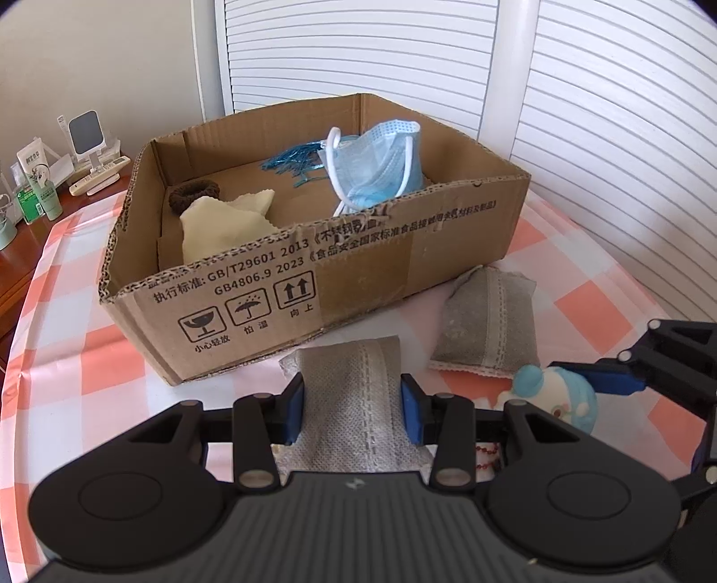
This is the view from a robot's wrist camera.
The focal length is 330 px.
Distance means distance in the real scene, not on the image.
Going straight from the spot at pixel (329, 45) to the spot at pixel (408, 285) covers 55.2 centimeters.
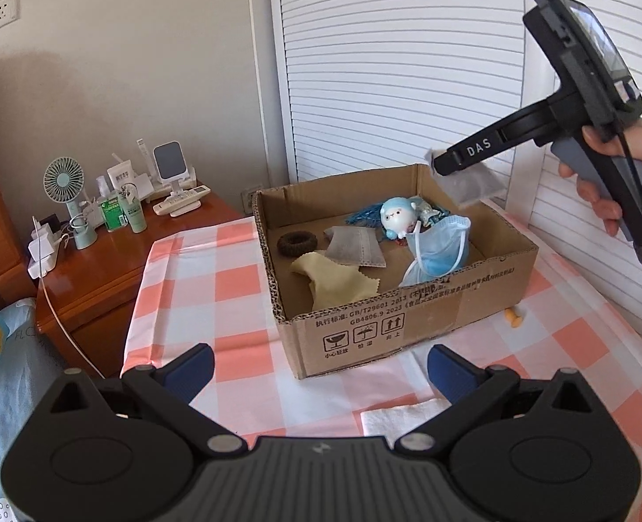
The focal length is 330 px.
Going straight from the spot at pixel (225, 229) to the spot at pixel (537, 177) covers 49.6 centimeters.
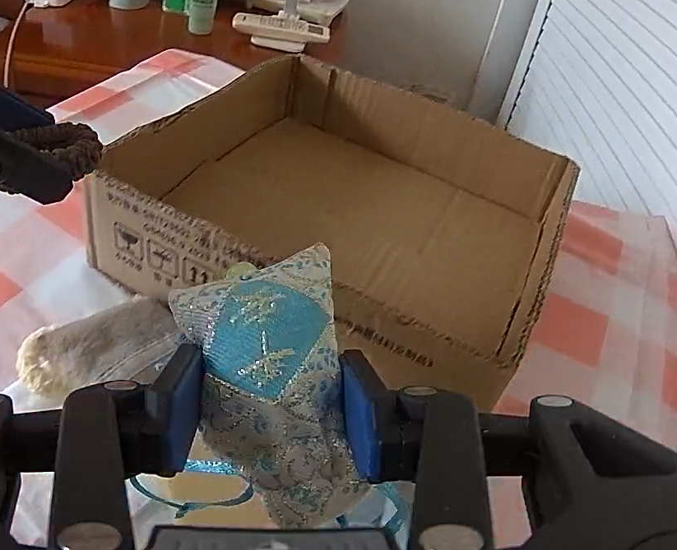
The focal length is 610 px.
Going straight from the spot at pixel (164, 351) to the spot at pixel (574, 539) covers 27.4 centimeters.
